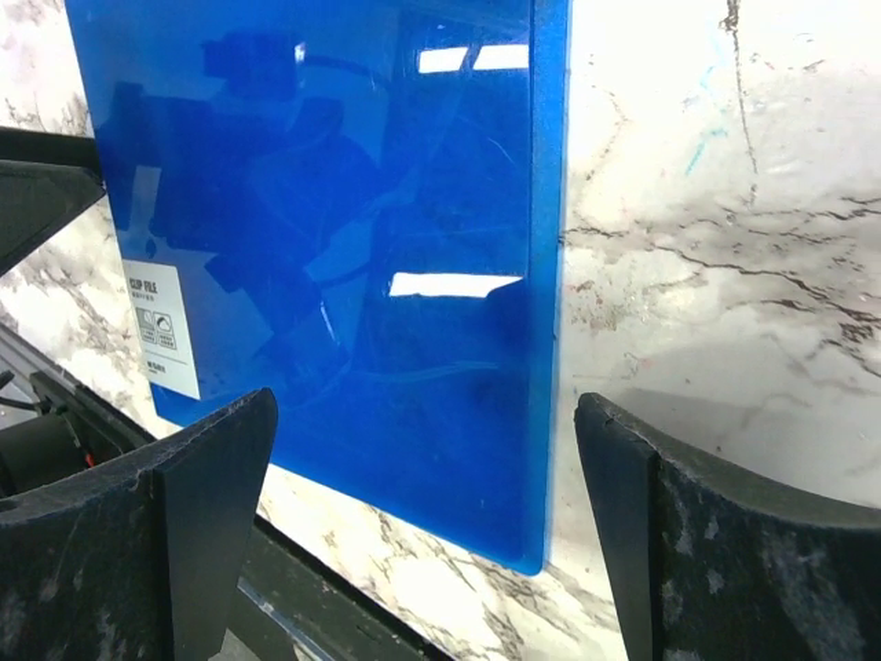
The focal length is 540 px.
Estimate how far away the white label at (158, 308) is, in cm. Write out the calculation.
Real size ≈ 7.0 cm
Endpoints: (148, 263), (178, 392)
Size in the image = √((178 - 148)² + (392 - 263)²) = 132 px
Depth = focal length × real size / size in the image = 540 × 7.0 / 132 = 28.6 cm
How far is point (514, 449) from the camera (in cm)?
18.4
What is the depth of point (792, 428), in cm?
12.9
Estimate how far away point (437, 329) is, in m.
0.19
